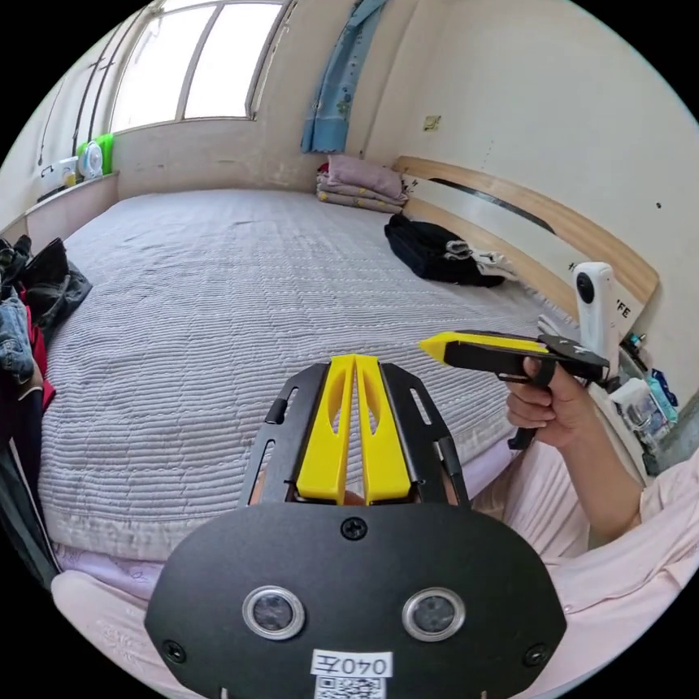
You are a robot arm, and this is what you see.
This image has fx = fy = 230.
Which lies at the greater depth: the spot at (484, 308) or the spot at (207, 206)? the spot at (207, 206)
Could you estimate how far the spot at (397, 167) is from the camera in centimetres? approximately 187.6 cm
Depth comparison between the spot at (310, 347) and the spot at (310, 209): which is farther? the spot at (310, 209)
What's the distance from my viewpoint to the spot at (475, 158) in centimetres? approximately 120.0 cm
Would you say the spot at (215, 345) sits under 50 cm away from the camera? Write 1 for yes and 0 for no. 1
